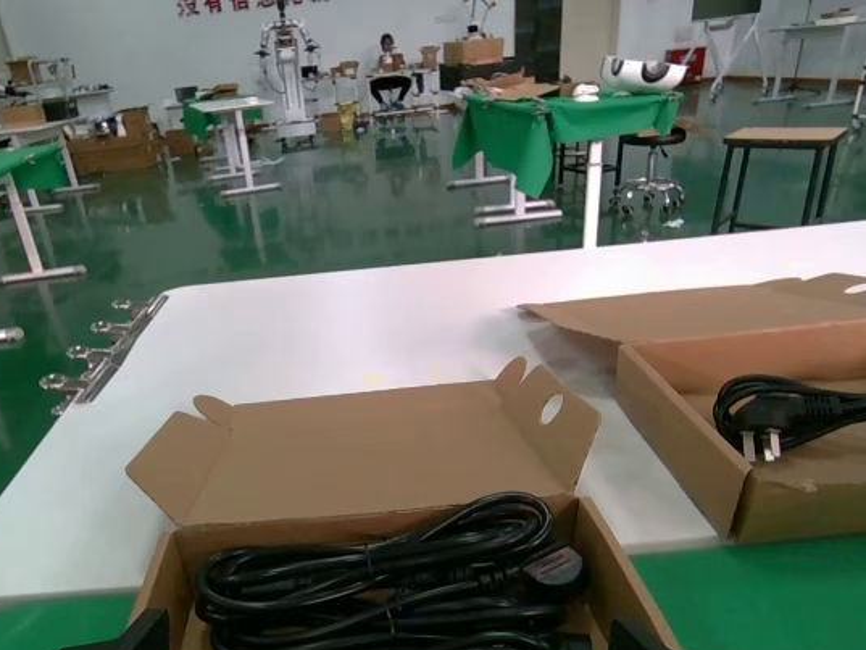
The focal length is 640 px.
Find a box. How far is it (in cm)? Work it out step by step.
Position in the image: (479, 49)
Endpoints: (445, 52), (503, 50)
Size in pixels = √((503 − 445)² + (52 − 50)²) = 58 px
Real size ≈ 38.9 cm
Depth = focal length × real size / size in pixels = 640 × 38.9 / 58 = 429.2 cm
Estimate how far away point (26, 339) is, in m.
2.798
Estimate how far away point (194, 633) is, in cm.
34.3
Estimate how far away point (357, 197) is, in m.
4.370
